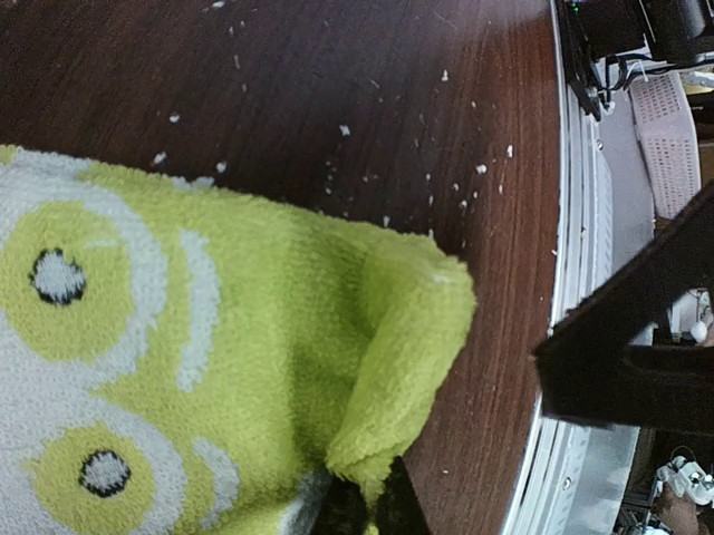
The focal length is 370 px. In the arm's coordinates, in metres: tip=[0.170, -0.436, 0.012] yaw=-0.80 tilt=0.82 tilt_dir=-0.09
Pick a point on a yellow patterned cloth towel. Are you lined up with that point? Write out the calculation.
Yellow patterned cloth towel: at (214, 350)
Going straight down, the gripper lands at: (351, 462)
Gap right in the picture ≈ -0.044 m
Gap up in the picture ≈ 0.038 m
Picture right, in the arm's axes = (cos(yaw), sin(yaw)) = (cos(-0.80), sin(-0.80)) = (0.697, -0.717)
Picture up, in the arm's axes = (-sin(yaw), cos(yaw)) = (0.717, 0.697)
Move = gap right · picture right + gap up · picture up = -0.044 · (0.697, -0.717) + 0.038 · (0.717, 0.697) = (-0.003, 0.058) m
Goal = tip + move = (0.170, -0.436) + (-0.003, 0.058) = (0.167, -0.378) m
Length of the move = √((-0.003)² + 0.058²) = 0.058 m
Lined up (within 0.02 m)? 0.058 ≥ 0.02, so no
